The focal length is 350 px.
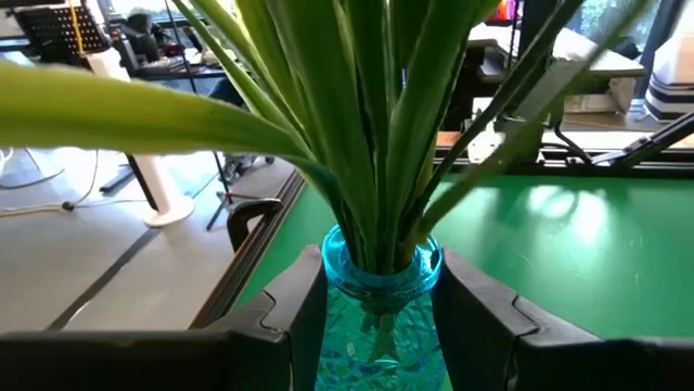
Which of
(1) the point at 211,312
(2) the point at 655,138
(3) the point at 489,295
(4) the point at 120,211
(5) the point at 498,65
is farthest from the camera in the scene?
(4) the point at 120,211

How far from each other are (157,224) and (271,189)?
0.684m

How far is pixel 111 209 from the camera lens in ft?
7.342

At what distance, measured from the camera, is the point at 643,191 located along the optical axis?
1.637ft

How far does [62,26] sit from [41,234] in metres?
1.192

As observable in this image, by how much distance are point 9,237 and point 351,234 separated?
2.828 m

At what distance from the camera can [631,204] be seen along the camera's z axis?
1.571 feet

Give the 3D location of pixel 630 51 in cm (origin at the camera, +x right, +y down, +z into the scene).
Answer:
(208.0, -109.3, 257.8)

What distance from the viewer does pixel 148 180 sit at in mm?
1972

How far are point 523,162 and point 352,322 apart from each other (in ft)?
1.820

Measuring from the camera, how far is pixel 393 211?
8.4 centimetres

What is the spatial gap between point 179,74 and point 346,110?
2.048m

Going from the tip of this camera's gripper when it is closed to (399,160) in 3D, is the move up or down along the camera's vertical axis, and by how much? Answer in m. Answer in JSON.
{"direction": "up", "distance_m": 0.028}

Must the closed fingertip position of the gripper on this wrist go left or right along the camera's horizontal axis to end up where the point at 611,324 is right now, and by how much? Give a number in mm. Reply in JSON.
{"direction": "right", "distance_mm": 240}

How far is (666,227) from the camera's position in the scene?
1.432ft

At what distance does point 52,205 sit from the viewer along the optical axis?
2309 millimetres

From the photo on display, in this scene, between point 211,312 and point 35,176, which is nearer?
point 211,312

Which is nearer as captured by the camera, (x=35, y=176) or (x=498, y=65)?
(x=498, y=65)

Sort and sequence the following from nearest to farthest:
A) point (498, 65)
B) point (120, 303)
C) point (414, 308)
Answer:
point (414, 308) → point (498, 65) → point (120, 303)

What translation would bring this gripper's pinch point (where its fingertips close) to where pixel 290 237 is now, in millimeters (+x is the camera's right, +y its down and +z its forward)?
(-93, 34, 375)

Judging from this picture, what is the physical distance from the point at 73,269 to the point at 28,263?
29.8 cm

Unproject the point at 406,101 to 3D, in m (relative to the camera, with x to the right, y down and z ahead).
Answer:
(0.011, -0.020, 0.072)

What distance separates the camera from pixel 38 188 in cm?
253.2

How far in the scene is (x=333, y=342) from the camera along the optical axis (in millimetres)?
101

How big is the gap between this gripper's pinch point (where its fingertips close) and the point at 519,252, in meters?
0.373

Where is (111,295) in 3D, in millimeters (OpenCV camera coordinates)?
(-1101, 445, 1600)

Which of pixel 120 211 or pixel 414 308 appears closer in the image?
pixel 414 308
